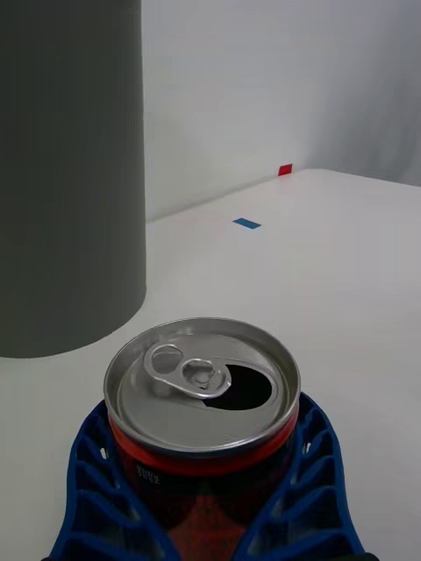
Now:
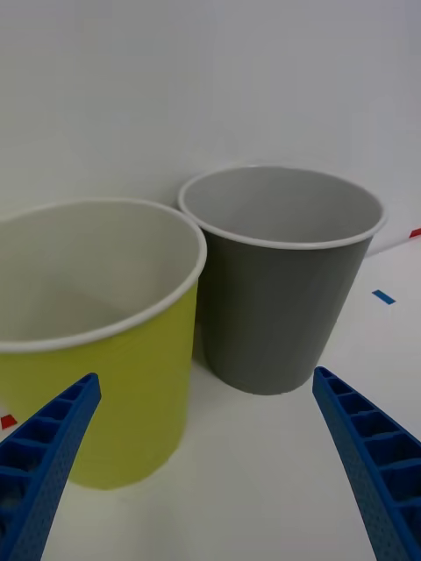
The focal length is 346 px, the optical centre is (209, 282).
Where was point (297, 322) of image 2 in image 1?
[18, 178]
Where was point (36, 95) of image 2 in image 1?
out of view
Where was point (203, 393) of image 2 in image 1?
out of view
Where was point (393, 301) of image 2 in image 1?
[257, 225]
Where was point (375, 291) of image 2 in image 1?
[237, 219]
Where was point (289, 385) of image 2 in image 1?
[83, 330]
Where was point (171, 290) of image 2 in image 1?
out of view
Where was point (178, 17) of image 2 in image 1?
out of view
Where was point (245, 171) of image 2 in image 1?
out of view
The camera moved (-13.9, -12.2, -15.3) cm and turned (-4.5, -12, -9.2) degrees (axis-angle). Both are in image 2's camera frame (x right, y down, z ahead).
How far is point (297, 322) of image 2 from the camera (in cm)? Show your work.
Same point in image 1: (18, 178)
Lens distortion: small
With the camera's turn undone = (18, 178) rotated by (4.5, 12, 9.2) degrees = (119, 135)
Shift in y = 135 - 322 = -187 px
Pixels from centre = 135 - 282 = -147 px
Depth = (focal length × move down - pixels from centre × move ahead) / shift = (346 × (-12.2) - (-147) × (-15.3)) / (-187) = (-4221.2 - 2249.1) / (-187) = -6470.3 / (-187) = 34.6 cm
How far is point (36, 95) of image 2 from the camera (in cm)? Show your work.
Same point in image 1: out of view, so can't triangulate
Estimated depth ≈ 29.6 cm
